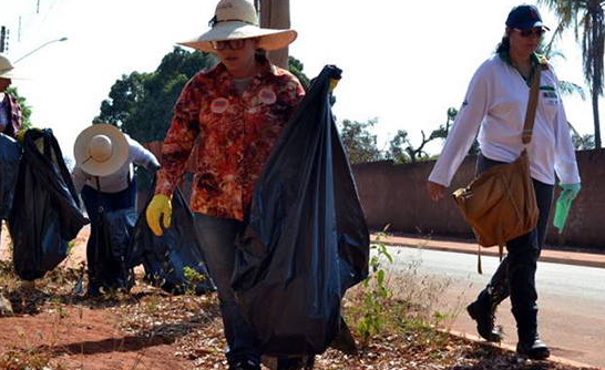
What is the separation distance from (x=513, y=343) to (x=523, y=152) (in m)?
1.40

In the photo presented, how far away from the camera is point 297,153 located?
4.43 metres

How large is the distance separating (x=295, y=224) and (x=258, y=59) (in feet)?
2.97

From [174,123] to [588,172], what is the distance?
1606 cm

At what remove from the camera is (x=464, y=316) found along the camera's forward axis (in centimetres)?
780

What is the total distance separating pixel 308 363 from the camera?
4.82 meters

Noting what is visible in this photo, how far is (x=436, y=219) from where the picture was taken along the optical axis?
25.4m

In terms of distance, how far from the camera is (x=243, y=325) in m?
4.48

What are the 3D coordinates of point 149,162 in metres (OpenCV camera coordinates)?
(-1.28, -0.19, 8.10)

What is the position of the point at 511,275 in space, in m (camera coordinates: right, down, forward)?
(1.12, 0.49, 5.31)

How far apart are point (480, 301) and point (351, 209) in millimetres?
1308

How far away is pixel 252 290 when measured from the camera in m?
4.27

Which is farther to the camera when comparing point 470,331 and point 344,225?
point 470,331

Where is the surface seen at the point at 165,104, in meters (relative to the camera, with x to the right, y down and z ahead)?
(-7.36, -4.32, 52.24)

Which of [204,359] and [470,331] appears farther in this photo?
[470,331]

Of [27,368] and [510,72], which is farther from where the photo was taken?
[510,72]

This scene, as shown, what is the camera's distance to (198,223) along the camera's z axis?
182 inches

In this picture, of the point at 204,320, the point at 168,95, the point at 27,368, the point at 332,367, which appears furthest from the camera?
the point at 168,95

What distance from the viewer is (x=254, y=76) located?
4.61 meters

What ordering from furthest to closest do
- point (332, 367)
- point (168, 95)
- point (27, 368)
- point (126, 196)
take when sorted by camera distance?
1. point (168, 95)
2. point (126, 196)
3. point (332, 367)
4. point (27, 368)

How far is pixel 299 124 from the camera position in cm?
446

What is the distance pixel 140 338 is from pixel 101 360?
1.11 meters

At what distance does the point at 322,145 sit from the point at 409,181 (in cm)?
2251
